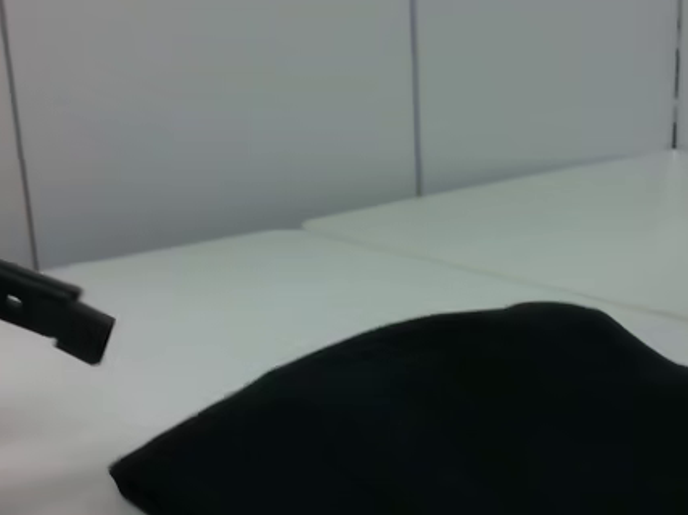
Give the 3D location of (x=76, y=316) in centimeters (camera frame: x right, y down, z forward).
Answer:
(-11.7, 2.6, 43.6)

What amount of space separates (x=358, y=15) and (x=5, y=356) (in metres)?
0.536

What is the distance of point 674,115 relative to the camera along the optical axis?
1.218m

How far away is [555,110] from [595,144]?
0.079m

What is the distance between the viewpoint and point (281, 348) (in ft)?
1.838

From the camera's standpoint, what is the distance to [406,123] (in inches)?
40.39

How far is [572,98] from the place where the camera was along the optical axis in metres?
1.133

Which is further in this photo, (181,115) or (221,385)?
(181,115)

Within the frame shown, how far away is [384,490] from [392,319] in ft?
0.755

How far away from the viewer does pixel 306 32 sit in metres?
0.950

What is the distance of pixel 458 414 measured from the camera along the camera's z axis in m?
0.441

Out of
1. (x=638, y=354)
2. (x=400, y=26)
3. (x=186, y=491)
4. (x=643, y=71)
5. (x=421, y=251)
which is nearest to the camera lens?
(x=186, y=491)

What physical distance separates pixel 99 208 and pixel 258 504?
563 mm

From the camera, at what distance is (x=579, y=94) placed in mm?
1136

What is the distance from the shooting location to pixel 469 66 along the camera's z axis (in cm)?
105.1

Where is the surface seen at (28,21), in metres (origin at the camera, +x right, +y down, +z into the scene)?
(-0.262, -0.197, 0.829)

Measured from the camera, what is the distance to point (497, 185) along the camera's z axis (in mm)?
1065

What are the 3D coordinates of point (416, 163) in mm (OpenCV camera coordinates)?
(78, -102, 1044)

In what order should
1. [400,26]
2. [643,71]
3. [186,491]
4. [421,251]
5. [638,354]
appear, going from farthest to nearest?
1. [643,71]
2. [400,26]
3. [421,251]
4. [638,354]
5. [186,491]

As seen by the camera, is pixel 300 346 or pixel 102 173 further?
pixel 102 173

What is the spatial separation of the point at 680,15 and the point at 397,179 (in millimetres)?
442

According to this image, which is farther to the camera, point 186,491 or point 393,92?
point 393,92

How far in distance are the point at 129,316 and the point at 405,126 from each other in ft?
1.531
